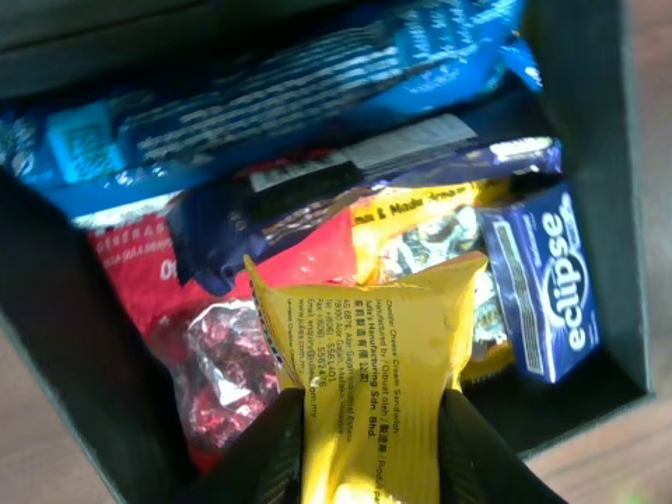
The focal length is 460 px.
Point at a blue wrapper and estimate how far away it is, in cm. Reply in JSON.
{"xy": [529, 230], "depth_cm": 17.1}
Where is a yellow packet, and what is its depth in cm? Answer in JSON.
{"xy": [368, 342], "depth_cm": 9.0}
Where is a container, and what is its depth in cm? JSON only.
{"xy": [25, 256], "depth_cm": 12.9}
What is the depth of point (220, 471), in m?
0.061
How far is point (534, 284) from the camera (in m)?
0.175
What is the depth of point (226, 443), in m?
0.183
